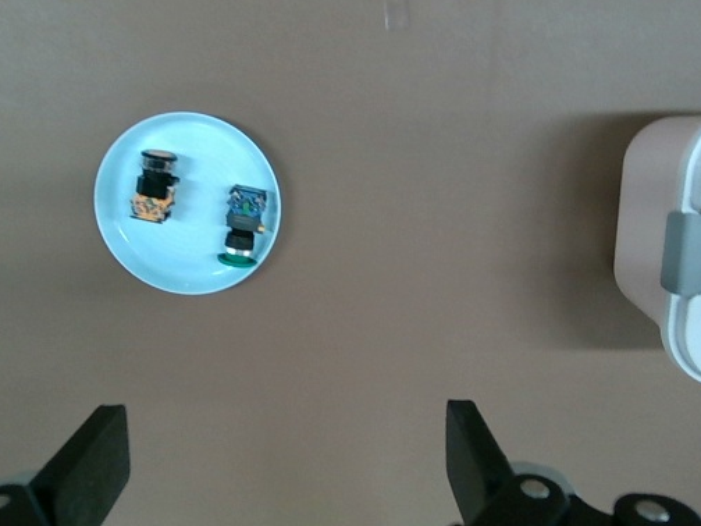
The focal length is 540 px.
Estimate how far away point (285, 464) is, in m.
0.611
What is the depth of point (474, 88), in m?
0.530
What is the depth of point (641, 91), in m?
0.530
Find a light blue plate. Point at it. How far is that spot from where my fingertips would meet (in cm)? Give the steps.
Where the fingertips would meet: pixel (290, 413), depth ≈ 16.4 cm
Light blue plate: pixel (173, 255), depth ≈ 56.0 cm
Ahead = object depth - fingertip depth = 56.0 - 16.4 = 39.6 cm
Right of the fingertips ≈ -14.7 cm
Down from the fingertips ≈ -1.4 cm
Total distance = √(ahead² + right² + down²) = √(39.6² + (-14.7)² + (-1.4)²) = 42.3 cm
